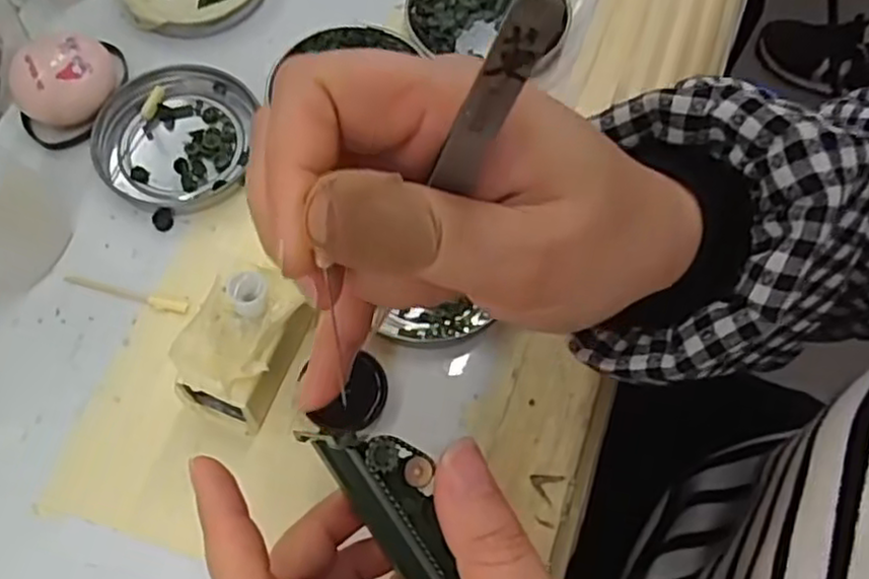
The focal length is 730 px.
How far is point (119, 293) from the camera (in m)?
0.318
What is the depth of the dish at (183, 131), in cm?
34.5
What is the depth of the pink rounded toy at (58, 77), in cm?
34.8
